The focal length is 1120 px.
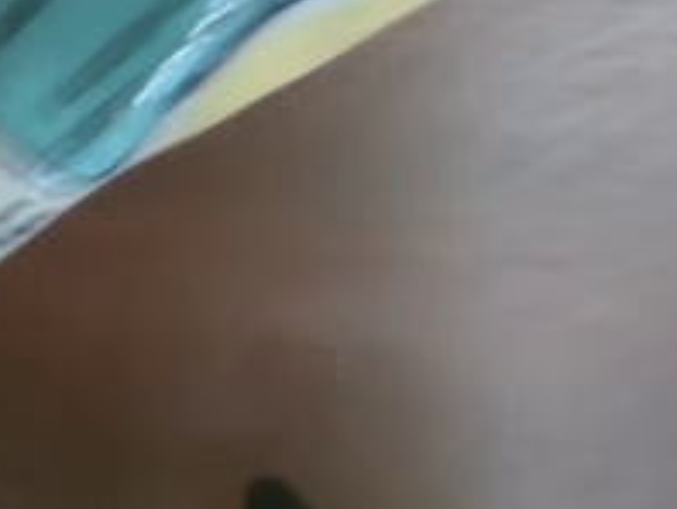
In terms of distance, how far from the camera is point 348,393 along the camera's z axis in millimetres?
221

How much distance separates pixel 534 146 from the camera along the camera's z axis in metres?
0.17

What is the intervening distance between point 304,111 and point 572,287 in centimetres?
6.1

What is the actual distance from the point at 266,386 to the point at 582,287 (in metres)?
0.06

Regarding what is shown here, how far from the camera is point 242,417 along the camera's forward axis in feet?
0.74

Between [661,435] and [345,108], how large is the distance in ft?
0.35

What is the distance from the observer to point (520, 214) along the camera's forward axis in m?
0.19

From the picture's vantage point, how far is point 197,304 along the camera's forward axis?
19.8cm

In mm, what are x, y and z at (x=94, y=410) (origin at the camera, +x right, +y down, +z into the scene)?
(-48, 31, 220)

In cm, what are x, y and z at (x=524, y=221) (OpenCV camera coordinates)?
(2.8, -0.6, 18.8)

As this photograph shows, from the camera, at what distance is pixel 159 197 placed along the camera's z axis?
176 mm

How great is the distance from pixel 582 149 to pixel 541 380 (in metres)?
0.06

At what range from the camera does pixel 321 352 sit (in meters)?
0.21

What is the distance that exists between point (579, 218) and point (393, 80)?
43mm

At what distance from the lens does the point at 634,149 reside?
0.18 meters

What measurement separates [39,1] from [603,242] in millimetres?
116

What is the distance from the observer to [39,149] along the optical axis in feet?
0.36

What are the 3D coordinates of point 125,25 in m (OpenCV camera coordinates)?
(-0.020, -0.022, 0.104)
